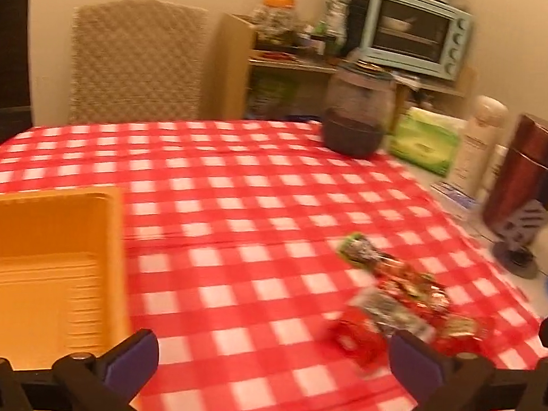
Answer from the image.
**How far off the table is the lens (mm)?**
279

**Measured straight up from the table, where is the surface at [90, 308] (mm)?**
0

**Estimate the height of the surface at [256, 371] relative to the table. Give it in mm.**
0

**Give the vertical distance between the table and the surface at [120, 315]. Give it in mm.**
65

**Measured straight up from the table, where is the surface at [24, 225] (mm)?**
38

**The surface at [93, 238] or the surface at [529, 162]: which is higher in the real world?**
surface at [529, 162]

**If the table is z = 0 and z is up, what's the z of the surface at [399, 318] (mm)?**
20

